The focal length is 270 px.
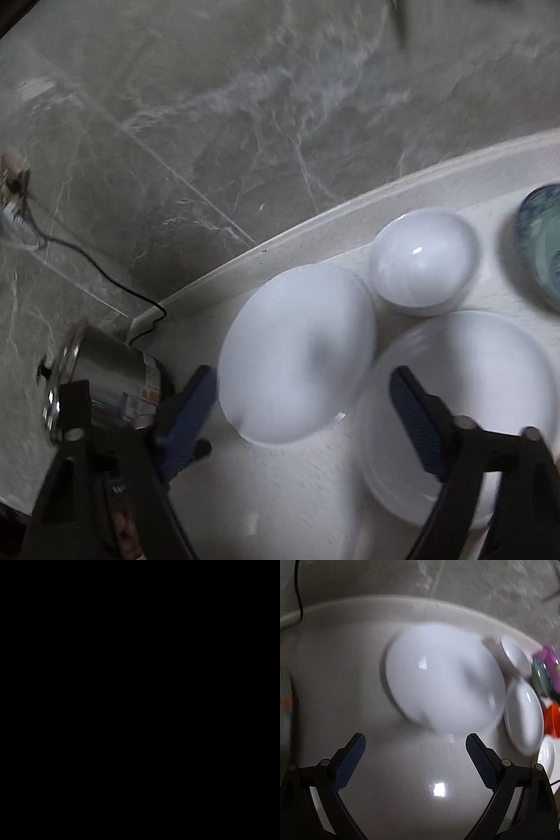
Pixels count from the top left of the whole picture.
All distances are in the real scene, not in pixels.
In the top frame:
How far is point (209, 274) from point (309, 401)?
26.3 cm

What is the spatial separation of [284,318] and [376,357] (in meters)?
0.138

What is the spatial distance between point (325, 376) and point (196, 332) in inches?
11.18

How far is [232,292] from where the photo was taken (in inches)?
17.22

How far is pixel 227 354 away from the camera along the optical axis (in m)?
0.366

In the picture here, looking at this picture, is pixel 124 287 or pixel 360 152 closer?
pixel 360 152

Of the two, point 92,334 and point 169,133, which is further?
point 92,334

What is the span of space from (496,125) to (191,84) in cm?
33.0

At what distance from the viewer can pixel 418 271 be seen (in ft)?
0.814

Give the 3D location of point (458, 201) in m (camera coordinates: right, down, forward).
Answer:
(0.201, -0.093, 0.241)

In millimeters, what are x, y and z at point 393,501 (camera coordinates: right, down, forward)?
(82, 168, 132)

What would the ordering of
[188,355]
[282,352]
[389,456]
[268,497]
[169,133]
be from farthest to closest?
[188,355], [282,352], [169,133], [268,497], [389,456]

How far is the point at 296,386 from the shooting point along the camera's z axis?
0.277 m

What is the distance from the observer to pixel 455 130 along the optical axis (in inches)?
7.98

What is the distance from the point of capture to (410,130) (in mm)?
218

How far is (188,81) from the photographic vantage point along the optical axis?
199mm

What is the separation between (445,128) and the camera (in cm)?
20.4
